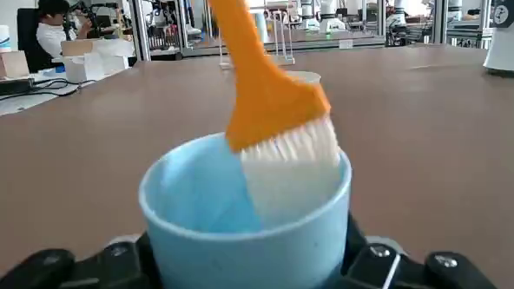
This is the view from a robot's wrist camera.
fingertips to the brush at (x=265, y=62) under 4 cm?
No
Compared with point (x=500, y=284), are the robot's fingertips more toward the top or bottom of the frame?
Top
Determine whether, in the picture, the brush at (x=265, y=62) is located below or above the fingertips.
Above
